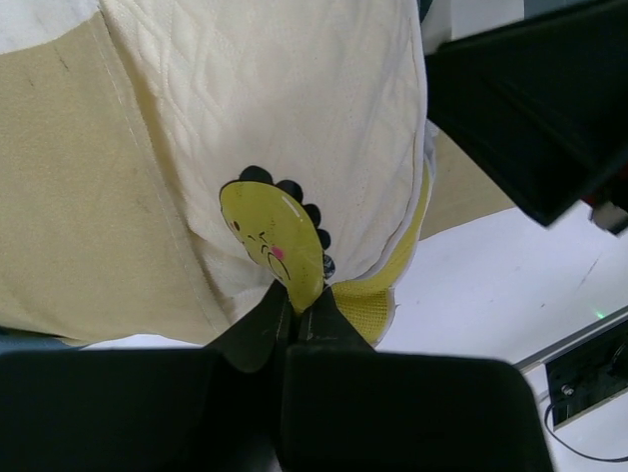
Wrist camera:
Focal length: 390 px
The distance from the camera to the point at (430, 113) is 15.2 cm.
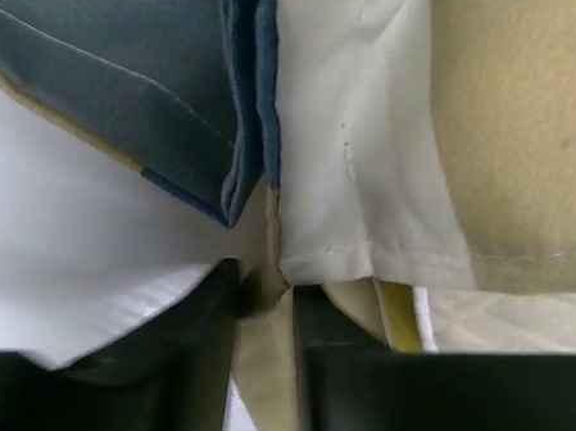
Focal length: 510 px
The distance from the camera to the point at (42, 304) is 13.4 cm.
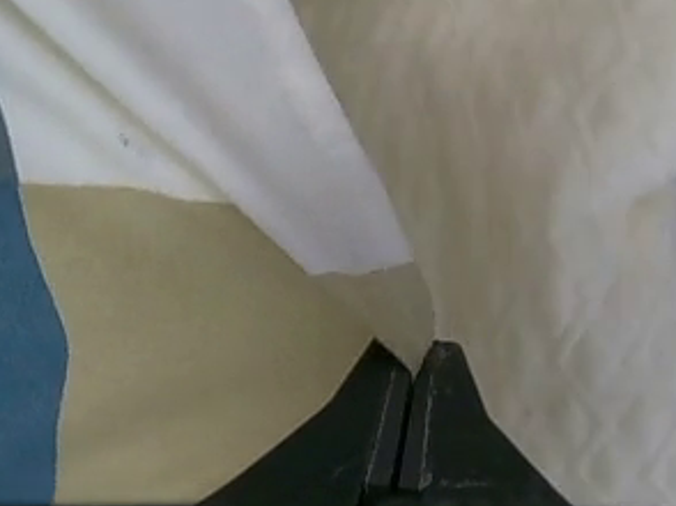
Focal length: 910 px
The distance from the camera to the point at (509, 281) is 19.0 cm.
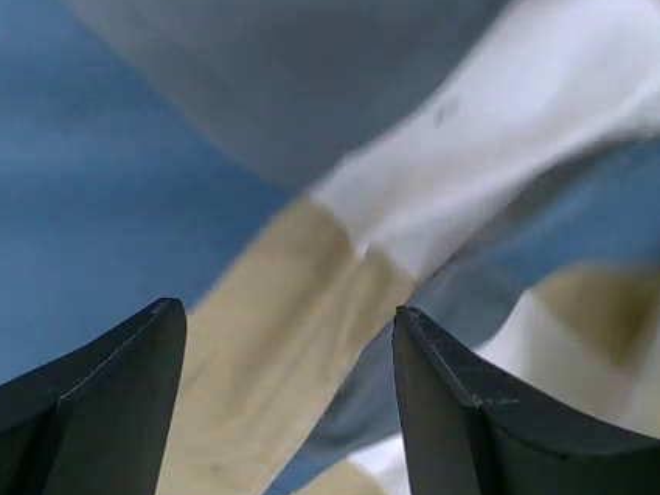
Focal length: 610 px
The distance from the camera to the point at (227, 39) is 20.5 cm.
